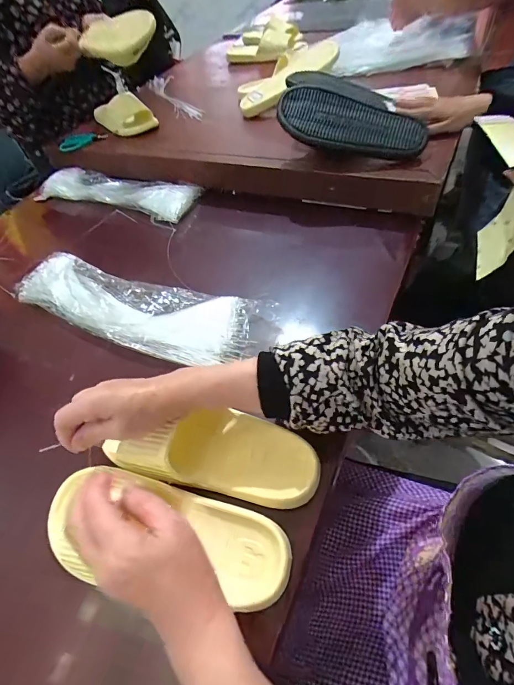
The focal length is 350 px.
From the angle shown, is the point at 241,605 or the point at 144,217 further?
the point at 144,217

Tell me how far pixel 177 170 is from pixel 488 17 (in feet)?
2.69

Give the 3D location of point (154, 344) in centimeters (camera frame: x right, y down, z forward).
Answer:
(-15.5, 0.3, 53.1)

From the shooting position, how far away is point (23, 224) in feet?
2.93

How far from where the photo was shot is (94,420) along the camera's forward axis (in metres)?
0.34

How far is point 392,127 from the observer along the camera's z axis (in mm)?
643

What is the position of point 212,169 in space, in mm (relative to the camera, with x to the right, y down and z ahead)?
(-101, -393, 794)

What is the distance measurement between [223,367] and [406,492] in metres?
0.38

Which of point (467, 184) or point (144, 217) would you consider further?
point (144, 217)

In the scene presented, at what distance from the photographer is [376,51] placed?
0.93 meters

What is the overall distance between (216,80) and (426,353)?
1295 mm

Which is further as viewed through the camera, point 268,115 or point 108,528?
point 268,115

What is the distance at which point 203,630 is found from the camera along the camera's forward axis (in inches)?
9.61

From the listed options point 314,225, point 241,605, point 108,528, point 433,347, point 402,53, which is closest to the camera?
point 108,528

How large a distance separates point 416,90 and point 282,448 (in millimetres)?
888

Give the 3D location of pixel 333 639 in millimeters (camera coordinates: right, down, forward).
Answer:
(106, 410, 483)

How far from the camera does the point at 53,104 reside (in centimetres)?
101.6

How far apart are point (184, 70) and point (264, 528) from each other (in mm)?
1404

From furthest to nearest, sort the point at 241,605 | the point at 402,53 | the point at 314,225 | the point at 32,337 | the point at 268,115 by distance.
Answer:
1. the point at 402,53
2. the point at 268,115
3. the point at 314,225
4. the point at 32,337
5. the point at 241,605

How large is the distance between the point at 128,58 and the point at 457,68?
819mm

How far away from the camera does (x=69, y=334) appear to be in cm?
60.3

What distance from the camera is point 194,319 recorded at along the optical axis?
55.3 centimetres

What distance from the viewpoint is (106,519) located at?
251 millimetres
